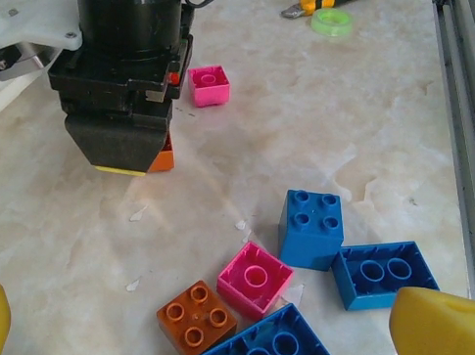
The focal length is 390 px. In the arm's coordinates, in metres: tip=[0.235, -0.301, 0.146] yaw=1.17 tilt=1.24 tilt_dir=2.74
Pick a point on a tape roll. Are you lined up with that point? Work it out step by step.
Tape roll: pixel (332, 21)
Where the gripper would land, going straight down: below the image
Gap right in the image ≈ 0.153 m
Gap up in the image ≈ 0.392 m
Image right, in the arm's axes = (cos(yaw), sin(yaw)) = (cos(1.17), sin(1.17)) = (0.390, 0.921)
Image up, in the arm's axes = (-sin(yaw), cos(yaw)) = (-0.921, 0.390)
Move = gap right × image right + gap up × image up = 0.153 × (0.390, 0.921) + 0.392 × (-0.921, 0.390) = (-0.301, 0.294) m
Target = tip + move = (0.235, -0.301) + (-0.301, 0.294) = (-0.066, -0.007) m
Distance to move = √((-0.301)² + 0.294²) = 0.421 m
Lined up (within 0.02 m)? 0.421 ≥ 0.02, so no
